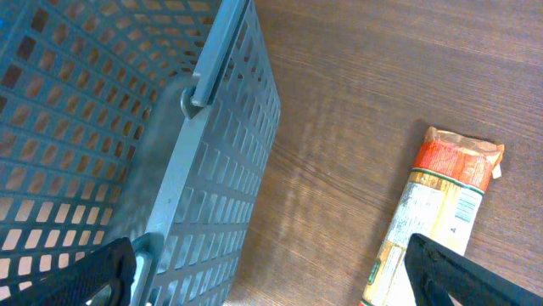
How far from the camera would you say the point at [154, 174] is? Answer in centimeters. Reply in plain English.
46.1 centimeters.

What is the true 3D distance from the point at [17, 237] to the point at [470, 82]? Answer in centimeters. Reply in plain English.
That's roughly 63.1 centimeters.

Who's farther from the camera here, the point at [243, 59] or the point at [17, 237]? Reply in plain English.
The point at [17, 237] sits farther back.

For the point at [449, 273] and the point at [483, 84], which is farther from the camera? Reply in plain English.
The point at [483, 84] is deeper.

Depth of the point at [155, 127] from the viewer? Answer in centimeters. Reply in plain English.
About 48.4 centimeters.

what depth is the point at [470, 82] at
Answer in centimeters. Reply in plain English.
The camera is 39.5 centimeters from the point at [470, 82].

What is the direct line distance between the point at [154, 174] and the point at [449, 273]? Answer in centimeters. Reply in plain English.
roughly 45.8 centimeters

